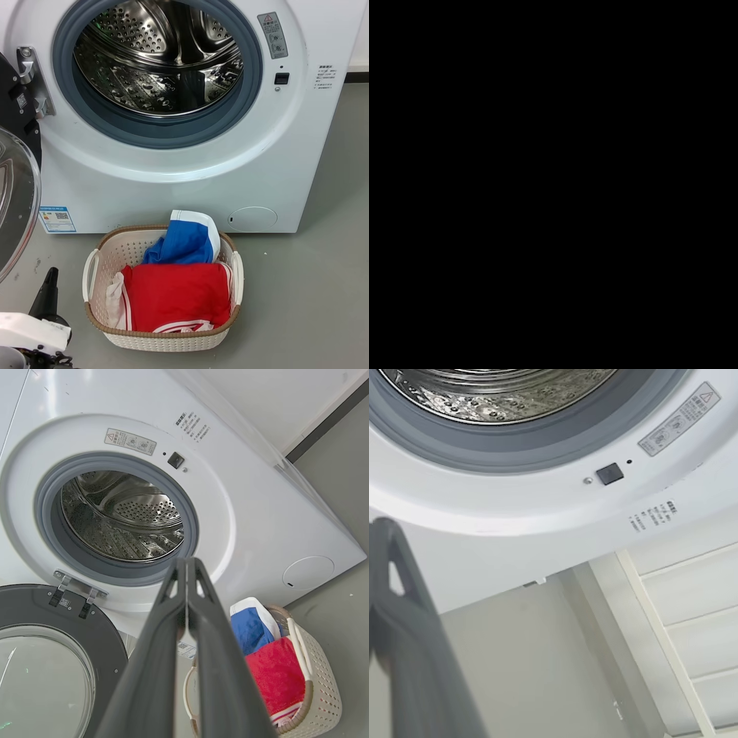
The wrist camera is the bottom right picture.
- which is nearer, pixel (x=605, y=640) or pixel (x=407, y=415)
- pixel (x=407, y=415)
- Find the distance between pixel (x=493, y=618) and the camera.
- 4.0 ft
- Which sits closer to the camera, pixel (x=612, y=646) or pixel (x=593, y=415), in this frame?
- pixel (x=593, y=415)
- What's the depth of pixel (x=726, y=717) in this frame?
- 6.0 ft
